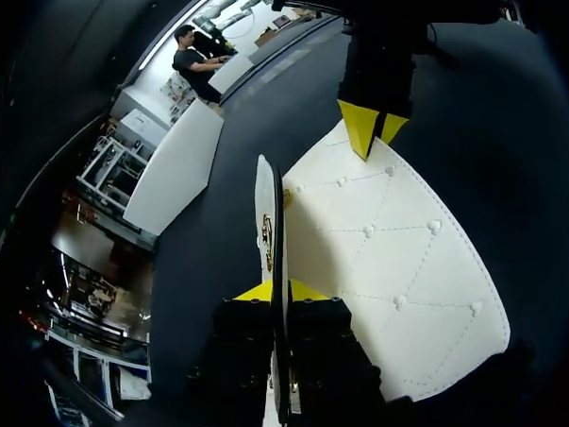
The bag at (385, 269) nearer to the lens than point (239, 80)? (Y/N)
Y

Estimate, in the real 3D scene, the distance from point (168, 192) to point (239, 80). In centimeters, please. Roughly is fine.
106 centimeters

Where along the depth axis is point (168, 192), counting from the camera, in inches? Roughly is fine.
18 inches

